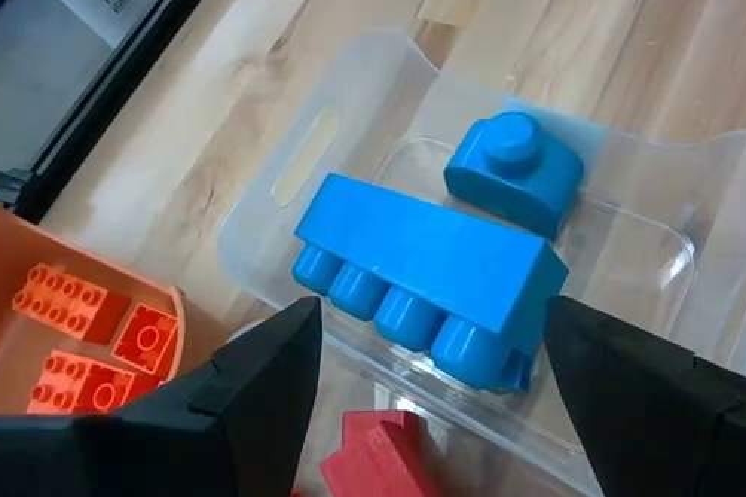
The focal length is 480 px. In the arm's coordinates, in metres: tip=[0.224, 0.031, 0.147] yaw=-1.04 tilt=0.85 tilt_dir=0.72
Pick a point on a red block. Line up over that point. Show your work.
Red block: at (381, 453)
Going straight down, the gripper lands at: (459, 385)
Error right in the image ≈ -0.031 m
Error up in the image ≈ -0.023 m
Image right, in the arm's axes = (cos(yaw), sin(yaw)) = (cos(-1.04), sin(-1.04)) = (0.506, -0.862)
Image up, in the arm's axes = (-sin(yaw), cos(yaw)) = (0.862, 0.506)
Move = error right × image right + error up × image up = -0.031 × (0.506, -0.862) + (-0.023) × (0.862, 0.506) = (-0.036, 0.015) m
Goal = tip + move = (0.224, 0.031) + (-0.036, 0.015) = (0.188, 0.046) m
Length of the move = √((-0.036)² + 0.015²) = 0.039 m
Lined up before moving (within 0.02 m)? 0.039 ≥ 0.02, so no
